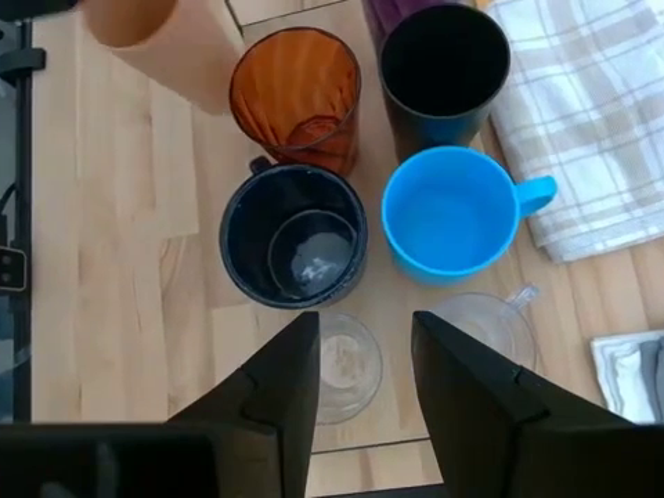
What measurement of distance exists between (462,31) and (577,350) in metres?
0.279

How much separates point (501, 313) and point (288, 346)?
315mm

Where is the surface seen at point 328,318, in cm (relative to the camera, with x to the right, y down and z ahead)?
(-0.3, 6.3, 40.1)

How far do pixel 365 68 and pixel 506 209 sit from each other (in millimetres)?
212

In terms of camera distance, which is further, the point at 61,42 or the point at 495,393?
the point at 61,42

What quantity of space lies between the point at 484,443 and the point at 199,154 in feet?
1.497

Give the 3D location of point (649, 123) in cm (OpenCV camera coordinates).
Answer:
(26.6, -10.5, 37.4)

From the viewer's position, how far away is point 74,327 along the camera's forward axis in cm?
45.7

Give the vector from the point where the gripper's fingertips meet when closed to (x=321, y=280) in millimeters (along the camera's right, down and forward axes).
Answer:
(-19, 8, 287)

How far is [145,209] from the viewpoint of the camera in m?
0.471

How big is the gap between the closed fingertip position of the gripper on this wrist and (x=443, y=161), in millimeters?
226

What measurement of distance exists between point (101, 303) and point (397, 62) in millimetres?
371

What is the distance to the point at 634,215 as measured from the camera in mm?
380

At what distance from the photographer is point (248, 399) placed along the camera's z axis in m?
0.063

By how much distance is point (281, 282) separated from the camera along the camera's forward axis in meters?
0.384

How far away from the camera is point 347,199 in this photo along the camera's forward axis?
307mm

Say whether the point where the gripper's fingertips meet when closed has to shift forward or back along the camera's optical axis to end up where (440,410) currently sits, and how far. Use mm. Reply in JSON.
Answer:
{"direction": "back", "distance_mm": 22}

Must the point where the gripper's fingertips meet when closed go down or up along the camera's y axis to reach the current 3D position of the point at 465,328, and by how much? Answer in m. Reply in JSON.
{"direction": "down", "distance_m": 0.045}

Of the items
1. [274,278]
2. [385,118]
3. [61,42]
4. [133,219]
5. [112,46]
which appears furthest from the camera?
[61,42]

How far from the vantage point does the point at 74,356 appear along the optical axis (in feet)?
1.476

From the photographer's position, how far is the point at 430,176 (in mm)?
329

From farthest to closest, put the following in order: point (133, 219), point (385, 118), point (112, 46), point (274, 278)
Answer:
point (133, 219) → point (385, 118) → point (274, 278) → point (112, 46)

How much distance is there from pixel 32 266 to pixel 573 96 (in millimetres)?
565

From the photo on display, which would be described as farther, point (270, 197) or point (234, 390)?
point (270, 197)

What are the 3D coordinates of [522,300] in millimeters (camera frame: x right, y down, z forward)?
(168, 46, 394)

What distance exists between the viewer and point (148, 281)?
1.491 ft
